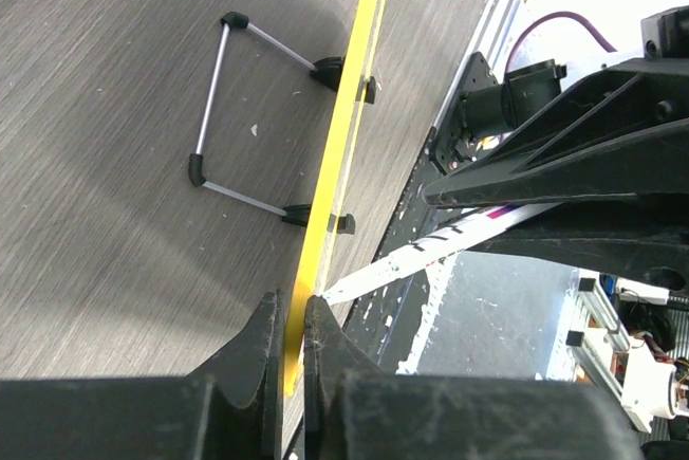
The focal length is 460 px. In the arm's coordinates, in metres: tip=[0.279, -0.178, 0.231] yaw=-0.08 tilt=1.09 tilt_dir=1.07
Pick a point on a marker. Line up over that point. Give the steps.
Marker: at (487, 222)
Going straight down, the gripper lands at: (103, 292)
Error right in the picture ≈ 0.058 m
Error up in the picture ≈ 0.028 m
Picture right, in the arm's axes = (cos(yaw), sin(yaw)) = (cos(-0.08), sin(-0.08)) = (0.997, -0.080)
Picture up, in the arm's axes = (-sin(yaw), cos(yaw)) = (0.080, 0.997)
Move = error right * picture right + error up * picture up = 0.058 * (0.997, -0.080) + 0.028 * (0.080, 0.997) = (0.060, 0.023) m
Goal = tip + move = (0.279, -0.178) + (0.060, 0.023) = (0.339, -0.155) m
Distance to move = sqrt(0.060^2 + 0.023^2) = 0.064 m
Lined up before moving (within 0.02 m)? 0.064 >= 0.02, so no
